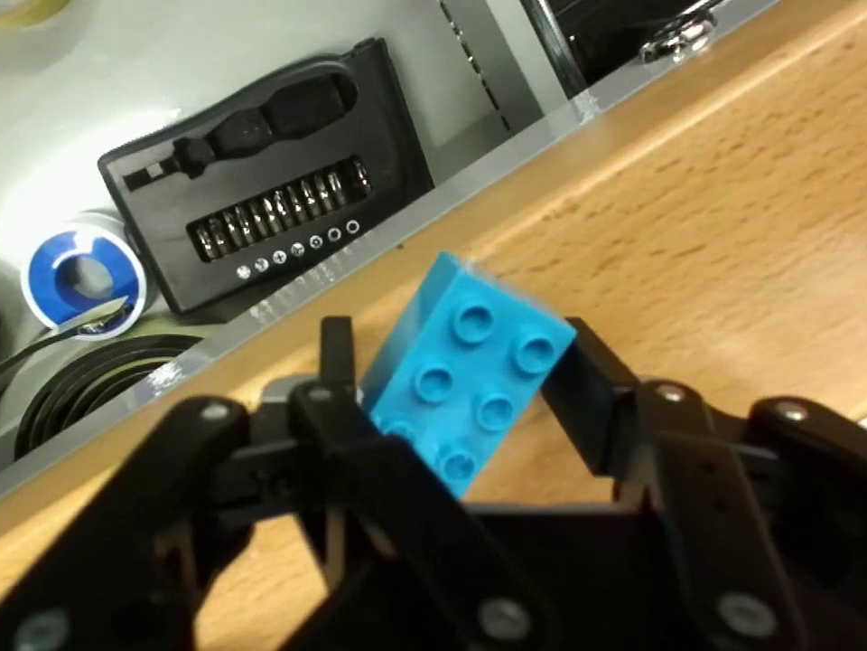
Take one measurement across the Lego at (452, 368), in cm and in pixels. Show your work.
True size ≈ 3.5 cm
Edge pixels: (394, 328), (520, 415)
Size in pixels = √((520 − 394)² + (415 − 328)²) = 153 px
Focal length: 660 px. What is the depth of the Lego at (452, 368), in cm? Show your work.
Depth = focal length × true size / size in pixels = 660 × 3.5 / 153 = 15.1 cm
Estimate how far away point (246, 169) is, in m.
0.282
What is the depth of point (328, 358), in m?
0.143
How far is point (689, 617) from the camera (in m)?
0.070
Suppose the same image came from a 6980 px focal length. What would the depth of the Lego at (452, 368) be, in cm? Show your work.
Depth = focal length × true size / size in pixels = 6980 × 3.5 / 153 = 159.7 cm
